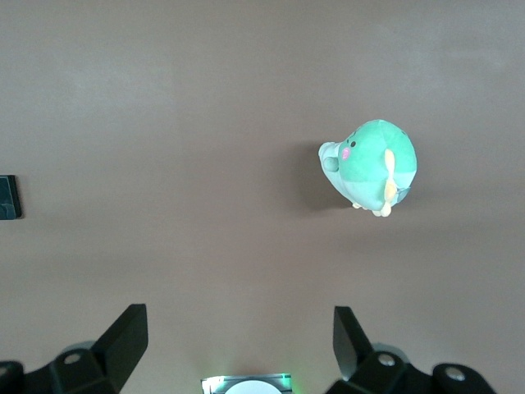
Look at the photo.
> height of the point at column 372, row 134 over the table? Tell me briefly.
Measured up from the table, the point at column 372, row 134 is at 0.163 metres.
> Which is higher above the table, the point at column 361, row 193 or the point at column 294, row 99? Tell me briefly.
The one that's higher is the point at column 361, row 193.
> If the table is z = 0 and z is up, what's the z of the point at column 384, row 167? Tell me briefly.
The point at column 384, row 167 is 0.182 metres above the table.
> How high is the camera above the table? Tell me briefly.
The camera is 0.585 metres above the table.
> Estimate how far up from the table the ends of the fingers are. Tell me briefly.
The fingertips are 0.439 metres off the table.
